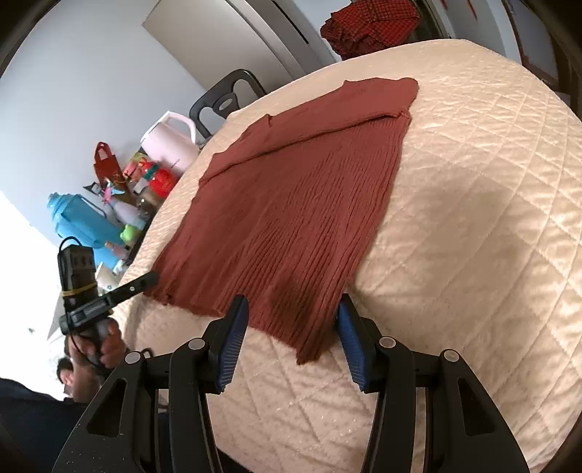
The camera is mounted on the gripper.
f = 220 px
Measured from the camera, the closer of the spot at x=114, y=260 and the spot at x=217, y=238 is the spot at x=217, y=238.
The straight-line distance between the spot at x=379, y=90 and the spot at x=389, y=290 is 251 mm.
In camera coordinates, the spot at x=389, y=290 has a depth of 105 mm.
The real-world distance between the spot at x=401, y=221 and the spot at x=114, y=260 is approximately 682 mm.
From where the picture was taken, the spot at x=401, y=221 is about 122 mm away.
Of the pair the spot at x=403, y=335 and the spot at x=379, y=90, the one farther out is the spot at x=379, y=90.
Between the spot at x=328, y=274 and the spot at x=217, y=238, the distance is 140 mm.
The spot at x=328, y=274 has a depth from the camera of 125 mm.
